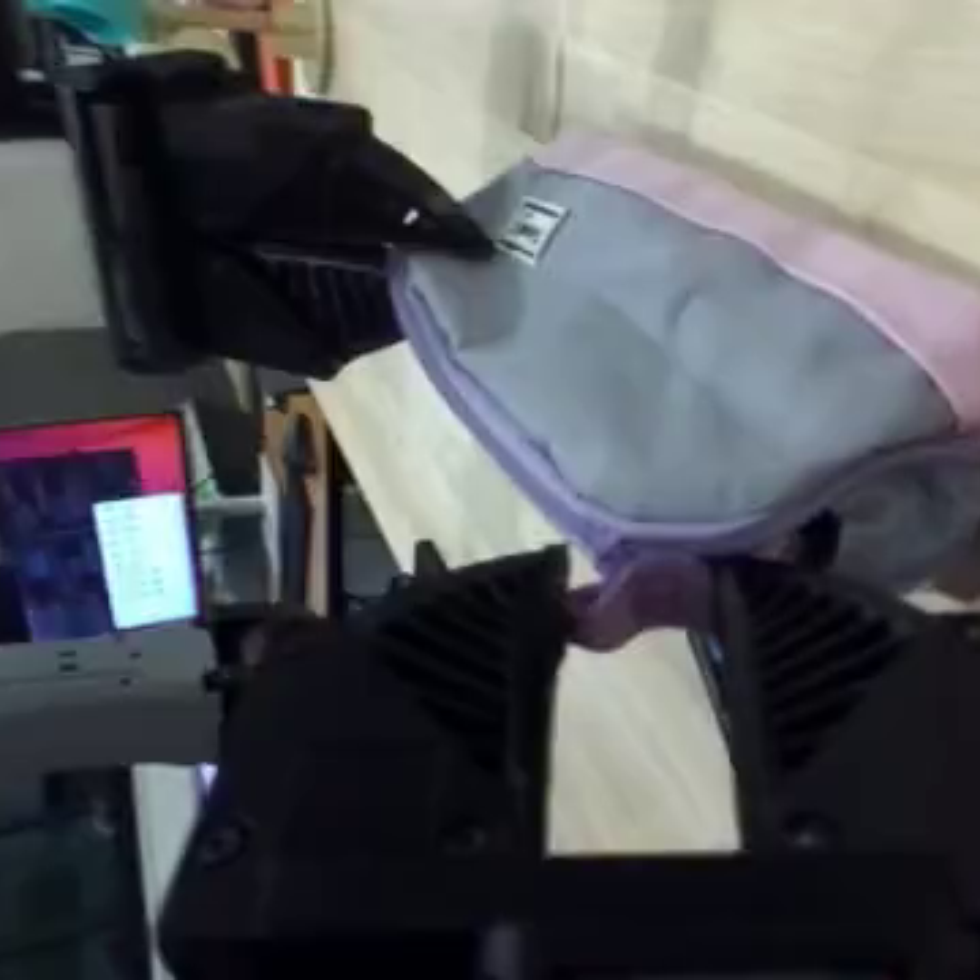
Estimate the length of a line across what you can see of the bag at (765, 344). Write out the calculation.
Actual span: about 10.2 cm
Endpoints: (523, 488), (905, 262)
Span in the image = sqrt((905 - 523)^2 + (488 - 262)^2) = 444 px
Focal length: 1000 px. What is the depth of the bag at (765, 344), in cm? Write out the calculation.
Distance = focal length * actual span / span in the image = 1000 * 10.2 / 444 = 23.0 cm
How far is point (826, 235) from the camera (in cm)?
24.6
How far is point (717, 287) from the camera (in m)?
0.242
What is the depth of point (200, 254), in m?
0.335
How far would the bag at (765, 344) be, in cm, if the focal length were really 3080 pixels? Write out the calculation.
Distance = focal length * actual span / span in the image = 3080 * 10.2 / 444 = 70.8 cm
